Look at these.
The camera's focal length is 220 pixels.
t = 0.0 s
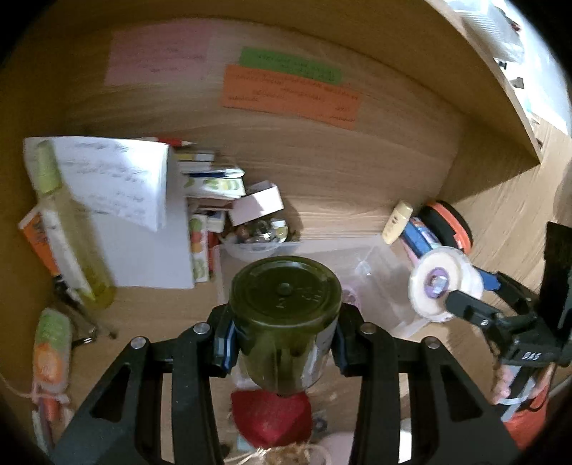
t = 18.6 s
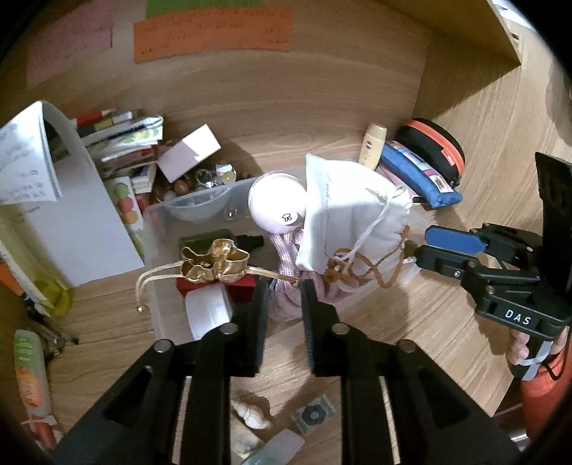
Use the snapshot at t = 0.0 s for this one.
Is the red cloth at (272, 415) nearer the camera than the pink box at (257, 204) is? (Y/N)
Y
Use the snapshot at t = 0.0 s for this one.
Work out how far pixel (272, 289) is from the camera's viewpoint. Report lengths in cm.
8.0 cm
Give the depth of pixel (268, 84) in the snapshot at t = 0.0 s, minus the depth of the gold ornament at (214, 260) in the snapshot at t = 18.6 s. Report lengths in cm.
11.4 cm
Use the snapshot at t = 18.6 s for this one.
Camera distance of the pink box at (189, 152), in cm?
21.6 cm
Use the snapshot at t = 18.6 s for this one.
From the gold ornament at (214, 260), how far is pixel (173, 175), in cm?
14.2 cm
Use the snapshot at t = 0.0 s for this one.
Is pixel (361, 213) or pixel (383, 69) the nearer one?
pixel (383, 69)
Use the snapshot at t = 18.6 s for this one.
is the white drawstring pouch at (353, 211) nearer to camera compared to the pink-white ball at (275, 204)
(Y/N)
Y
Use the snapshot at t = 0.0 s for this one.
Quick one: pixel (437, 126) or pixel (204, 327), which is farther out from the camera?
pixel (437, 126)
